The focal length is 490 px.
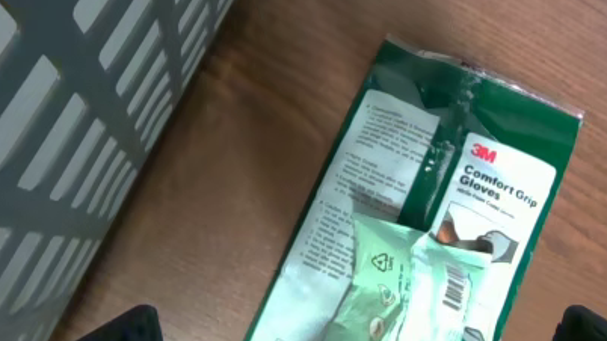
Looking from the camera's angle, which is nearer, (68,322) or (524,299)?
(68,322)

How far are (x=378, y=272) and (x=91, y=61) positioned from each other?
17.2 cm

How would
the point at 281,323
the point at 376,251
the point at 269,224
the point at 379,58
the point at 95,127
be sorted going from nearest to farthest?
the point at 95,127
the point at 376,251
the point at 281,323
the point at 269,224
the point at 379,58

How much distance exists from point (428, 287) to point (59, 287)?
163 millimetres

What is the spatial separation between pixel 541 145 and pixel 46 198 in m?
0.27

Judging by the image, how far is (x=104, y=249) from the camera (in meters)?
0.28

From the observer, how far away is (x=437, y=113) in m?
0.30

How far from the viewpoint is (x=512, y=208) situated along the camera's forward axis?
0.28m

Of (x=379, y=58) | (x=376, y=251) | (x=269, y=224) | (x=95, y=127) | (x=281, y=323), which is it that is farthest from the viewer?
(x=379, y=58)

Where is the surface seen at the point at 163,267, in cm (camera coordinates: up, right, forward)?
(-5.4, -7.6, 28.3)

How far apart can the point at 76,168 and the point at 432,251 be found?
0.18 meters

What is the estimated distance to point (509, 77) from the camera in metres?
0.33

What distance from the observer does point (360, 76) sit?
31.9cm

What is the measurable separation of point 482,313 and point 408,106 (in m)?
0.13

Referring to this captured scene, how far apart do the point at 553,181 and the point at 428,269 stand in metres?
0.11

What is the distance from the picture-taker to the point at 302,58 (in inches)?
12.51

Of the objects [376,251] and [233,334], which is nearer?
[376,251]

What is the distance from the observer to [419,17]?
0.33 m

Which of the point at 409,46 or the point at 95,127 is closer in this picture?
the point at 95,127

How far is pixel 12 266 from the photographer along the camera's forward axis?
14.0cm

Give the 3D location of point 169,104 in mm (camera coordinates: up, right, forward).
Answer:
(31, -62, 240)

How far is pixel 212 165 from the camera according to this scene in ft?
0.98

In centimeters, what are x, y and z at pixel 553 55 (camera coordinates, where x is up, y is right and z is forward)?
(8.5, 18.3, 33.9)
